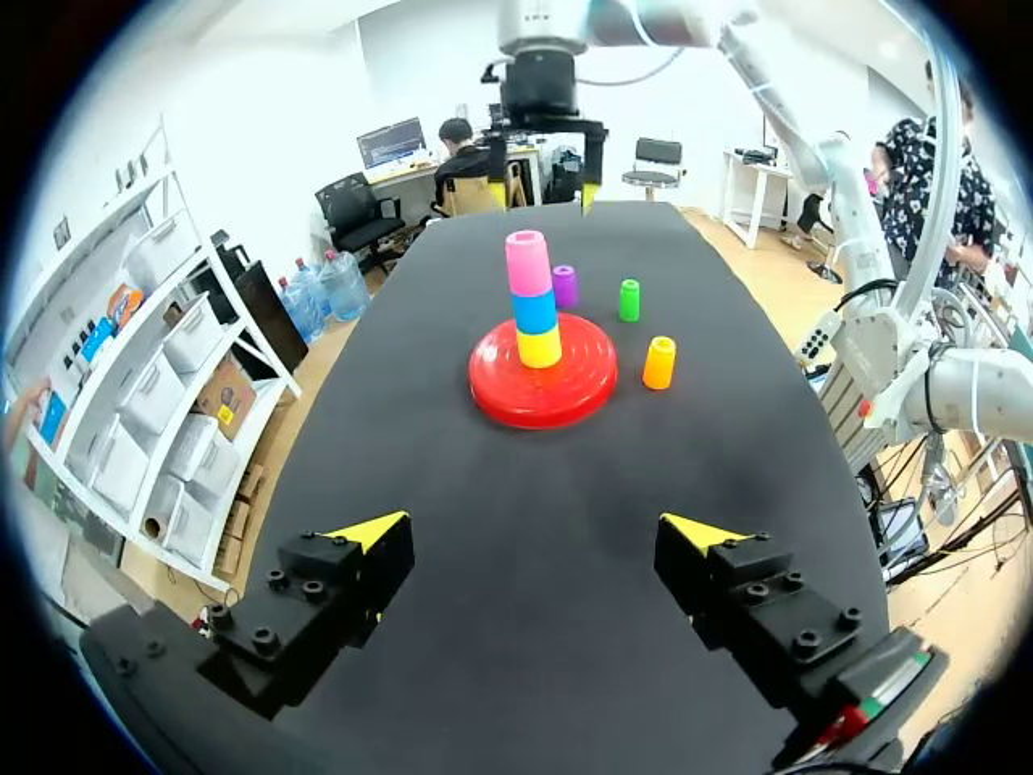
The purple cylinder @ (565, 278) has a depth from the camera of 45.5 centimeters.
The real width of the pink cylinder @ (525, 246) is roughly 3.6 centimeters.
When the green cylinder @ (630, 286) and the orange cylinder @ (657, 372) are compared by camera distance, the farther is the green cylinder.
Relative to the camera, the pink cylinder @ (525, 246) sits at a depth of 27.4 centimeters.
